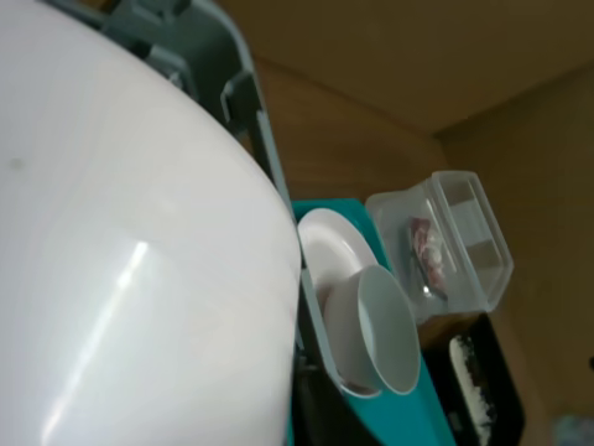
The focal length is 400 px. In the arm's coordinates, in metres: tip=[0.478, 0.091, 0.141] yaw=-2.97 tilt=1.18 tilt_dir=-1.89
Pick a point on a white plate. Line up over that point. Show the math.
White plate: pixel (337, 252)
Spot straight below the gripper: (18, 400)
Gap right in the image ~ 0.273 m
Gap up in the image ~ 0.168 m
Image right, in the arm's axes = (cos(yaw), sin(yaw)) = (cos(-2.97), sin(-2.97)) = (-0.985, -0.171)
Image up, in the arm's axes = (-sin(yaw), cos(yaw)) = (0.171, -0.985)
Move = gap right * image right + gap up * image up = 0.273 * (-0.985, -0.171) + 0.168 * (0.171, -0.985) = (-0.240, -0.212) m
Goal = tip + move = (0.478, 0.091) + (-0.240, -0.212) = (0.238, -0.121) m
Length of the move = sqrt((-0.240)**2 + (-0.212)**2) = 0.320 m
Lined up already (within 0.02 m)? 0.320 >= 0.02, so no
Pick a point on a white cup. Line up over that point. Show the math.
White cup: pixel (364, 361)
Spot straight below the gripper: (18, 400)
Gap right in the image ~ 0.240 m
Gap up in the image ~ 0.045 m
Image right, in the arm's axes = (cos(yaw), sin(yaw)) = (cos(-2.97), sin(-2.97)) = (-0.985, -0.171)
Image up, in the arm's axes = (-sin(yaw), cos(yaw)) = (0.171, -0.985)
Move = gap right * image right + gap up * image up = 0.240 * (-0.985, -0.171) + 0.045 * (0.171, -0.985) = (-0.229, -0.085) m
Goal = tip + move = (0.478, 0.091) + (-0.229, -0.085) = (0.249, 0.006) m
Length of the move = sqrt((-0.229)**2 + (-0.085)**2) = 0.244 m
Lined up already (within 0.02 m)? 0.244 >= 0.02, so no
